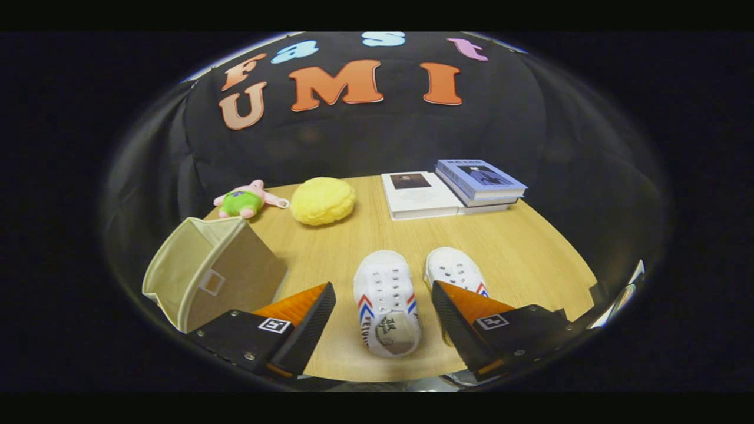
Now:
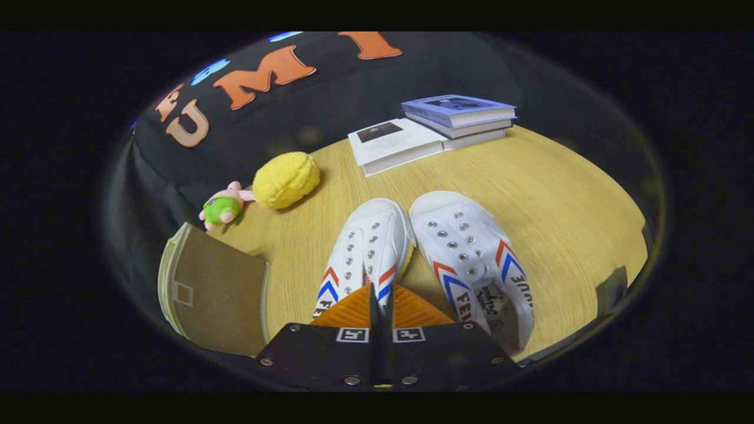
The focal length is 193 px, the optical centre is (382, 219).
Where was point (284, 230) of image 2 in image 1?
[309, 244]
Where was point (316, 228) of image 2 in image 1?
[344, 251]
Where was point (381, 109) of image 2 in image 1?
[417, 156]
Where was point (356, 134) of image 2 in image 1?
[389, 177]
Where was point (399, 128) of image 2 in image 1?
[428, 184]
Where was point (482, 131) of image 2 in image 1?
[491, 206]
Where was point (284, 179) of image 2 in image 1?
[330, 204]
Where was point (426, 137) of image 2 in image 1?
[448, 200]
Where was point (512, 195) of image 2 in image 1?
[499, 260]
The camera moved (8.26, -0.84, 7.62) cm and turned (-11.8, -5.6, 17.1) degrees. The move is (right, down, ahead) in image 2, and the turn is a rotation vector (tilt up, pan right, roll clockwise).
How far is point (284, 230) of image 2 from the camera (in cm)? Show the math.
Same point in image 1: (309, 244)
Lens distortion: too large to triangulate
Depth by eye ≈ 32.8 cm
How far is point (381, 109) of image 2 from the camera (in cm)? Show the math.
Same point in image 1: (417, 156)
Lens distortion: too large to triangulate
Depth by eye ≈ 58.6 cm
